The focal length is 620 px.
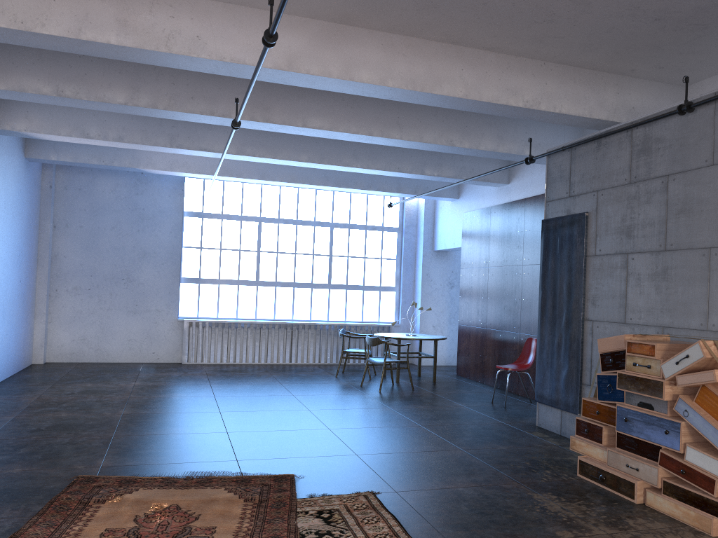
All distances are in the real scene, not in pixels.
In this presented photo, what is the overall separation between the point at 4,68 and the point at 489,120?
18.3 feet

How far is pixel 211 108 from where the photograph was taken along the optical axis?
23.1 feet

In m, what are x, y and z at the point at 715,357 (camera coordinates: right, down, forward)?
(2.25, 0.51, 4.24)

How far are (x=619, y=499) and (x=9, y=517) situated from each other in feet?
14.2

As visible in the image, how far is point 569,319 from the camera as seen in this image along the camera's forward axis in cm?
693

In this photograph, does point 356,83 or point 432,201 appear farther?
point 432,201

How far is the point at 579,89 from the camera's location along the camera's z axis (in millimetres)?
6472

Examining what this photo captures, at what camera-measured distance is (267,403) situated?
8.30 meters

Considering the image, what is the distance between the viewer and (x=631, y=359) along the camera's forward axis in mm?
4960

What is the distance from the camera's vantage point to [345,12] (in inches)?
213

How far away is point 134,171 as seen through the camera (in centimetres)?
1194

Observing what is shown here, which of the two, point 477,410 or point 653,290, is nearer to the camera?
point 653,290

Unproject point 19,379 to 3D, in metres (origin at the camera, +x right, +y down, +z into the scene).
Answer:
(-5.54, 1.47, 9.42)

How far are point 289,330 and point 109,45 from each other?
8153mm

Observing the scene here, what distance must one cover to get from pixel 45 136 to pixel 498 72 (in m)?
6.13

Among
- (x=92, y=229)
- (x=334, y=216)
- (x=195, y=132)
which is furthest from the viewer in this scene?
(x=334, y=216)

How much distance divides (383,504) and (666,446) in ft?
7.00

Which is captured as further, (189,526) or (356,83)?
(356,83)

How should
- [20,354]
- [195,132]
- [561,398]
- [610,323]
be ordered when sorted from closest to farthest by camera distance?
[610,323] < [561,398] < [195,132] < [20,354]

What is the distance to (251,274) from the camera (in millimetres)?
12760

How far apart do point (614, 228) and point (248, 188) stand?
8.33 metres

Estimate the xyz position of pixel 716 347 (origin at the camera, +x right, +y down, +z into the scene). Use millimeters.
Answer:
(2307, 449, 4320)

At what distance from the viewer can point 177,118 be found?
23.6ft
